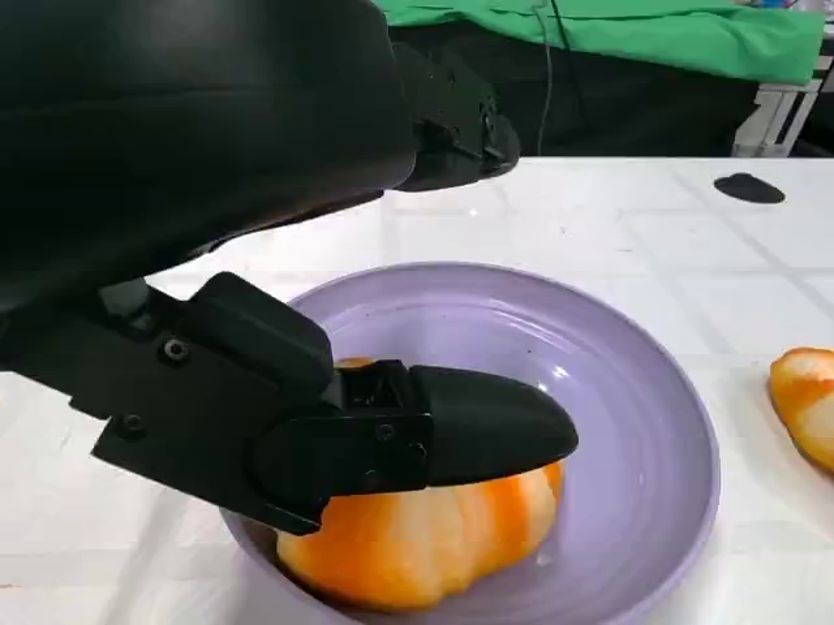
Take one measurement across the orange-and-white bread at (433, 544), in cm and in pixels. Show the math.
Physical size ~ 8.3 cm
Endpoints: (288, 568), (552, 525)
Size in pixels = sqrt((552 - 288)**2 + (568 - 525)**2) = 267 px
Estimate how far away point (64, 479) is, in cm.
20.3
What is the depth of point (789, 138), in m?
0.682
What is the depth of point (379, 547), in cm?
14.3
